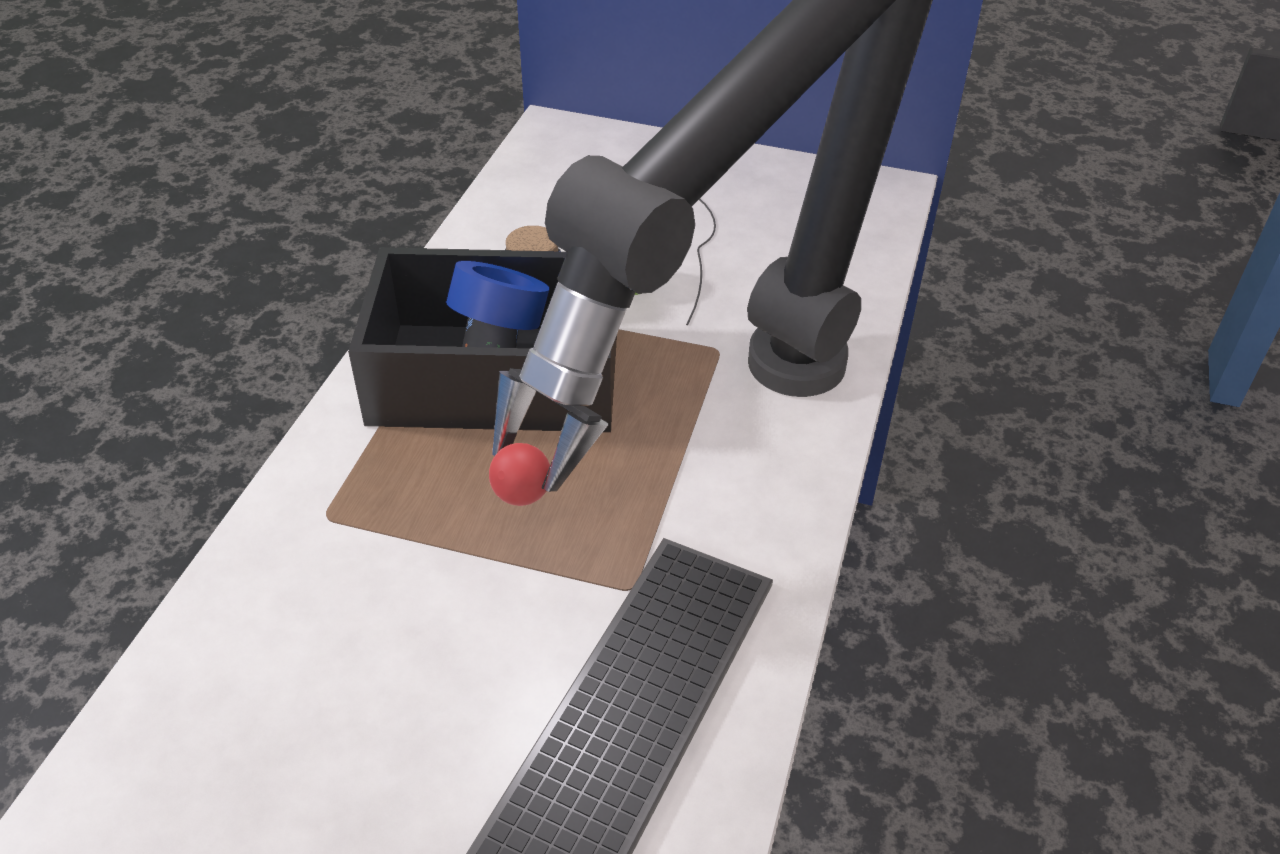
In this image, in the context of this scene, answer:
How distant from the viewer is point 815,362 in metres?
1.503

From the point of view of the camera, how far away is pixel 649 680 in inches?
46.89

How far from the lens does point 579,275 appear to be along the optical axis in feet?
3.639

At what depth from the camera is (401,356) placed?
4.525 feet

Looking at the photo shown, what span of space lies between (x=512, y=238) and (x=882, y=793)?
1090mm

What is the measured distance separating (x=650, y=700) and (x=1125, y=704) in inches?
49.33

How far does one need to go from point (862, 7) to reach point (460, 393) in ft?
2.021

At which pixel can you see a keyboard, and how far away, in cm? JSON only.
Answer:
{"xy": [629, 711], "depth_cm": 116.9}

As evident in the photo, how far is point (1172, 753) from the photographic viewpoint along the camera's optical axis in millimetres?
2020

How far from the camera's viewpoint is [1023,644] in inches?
85.60

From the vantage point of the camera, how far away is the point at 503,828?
3.540ft

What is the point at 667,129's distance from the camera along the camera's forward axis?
1.129 meters

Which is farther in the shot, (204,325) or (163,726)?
(204,325)

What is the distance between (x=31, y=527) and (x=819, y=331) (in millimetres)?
1704

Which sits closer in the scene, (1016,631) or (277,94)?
(1016,631)

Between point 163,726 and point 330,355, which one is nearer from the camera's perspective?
point 163,726

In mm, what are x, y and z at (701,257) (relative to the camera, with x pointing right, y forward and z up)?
(88, 1713, 241)

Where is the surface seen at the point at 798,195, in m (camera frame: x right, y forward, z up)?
(0.240, 1.826, 0.351)
